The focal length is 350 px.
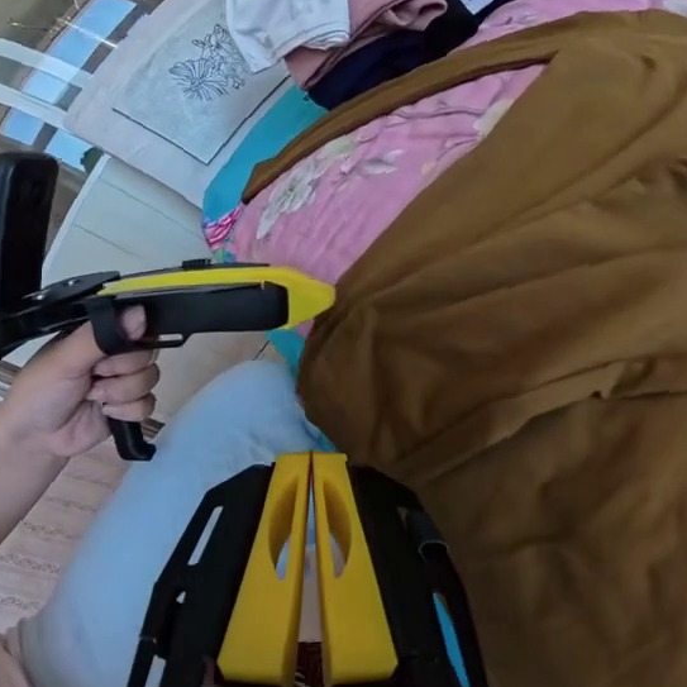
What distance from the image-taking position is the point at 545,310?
0.150m

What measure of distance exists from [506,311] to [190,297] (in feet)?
0.484

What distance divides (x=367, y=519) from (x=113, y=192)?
1.324 meters

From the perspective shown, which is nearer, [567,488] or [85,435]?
[567,488]

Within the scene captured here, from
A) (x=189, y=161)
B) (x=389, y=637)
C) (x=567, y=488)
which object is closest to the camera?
(x=389, y=637)

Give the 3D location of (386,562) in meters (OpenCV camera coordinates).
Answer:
(0.011, 0.048, 0.068)

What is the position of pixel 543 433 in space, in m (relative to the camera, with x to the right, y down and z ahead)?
(0.087, 0.033, 0.137)

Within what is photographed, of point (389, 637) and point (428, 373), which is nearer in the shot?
point (389, 637)

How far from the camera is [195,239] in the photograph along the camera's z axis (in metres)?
1.190

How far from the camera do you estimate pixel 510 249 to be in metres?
0.172

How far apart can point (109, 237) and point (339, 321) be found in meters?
1.202

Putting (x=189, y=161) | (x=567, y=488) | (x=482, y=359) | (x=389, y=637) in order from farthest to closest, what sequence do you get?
(x=189, y=161), (x=482, y=359), (x=567, y=488), (x=389, y=637)

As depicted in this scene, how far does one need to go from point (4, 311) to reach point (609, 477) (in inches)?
11.76

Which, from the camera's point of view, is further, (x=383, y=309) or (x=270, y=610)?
(x=383, y=309)

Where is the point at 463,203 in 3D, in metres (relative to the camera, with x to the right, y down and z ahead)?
(0.072, -0.088, 0.209)

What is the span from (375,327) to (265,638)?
189 mm

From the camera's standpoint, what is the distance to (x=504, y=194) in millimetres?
190

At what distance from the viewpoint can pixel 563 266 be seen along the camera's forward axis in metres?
0.152

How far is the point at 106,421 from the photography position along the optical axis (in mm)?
191

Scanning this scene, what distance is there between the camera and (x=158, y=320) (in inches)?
6.30

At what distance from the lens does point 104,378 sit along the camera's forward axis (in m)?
0.175

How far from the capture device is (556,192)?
167 mm

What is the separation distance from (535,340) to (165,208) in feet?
4.111
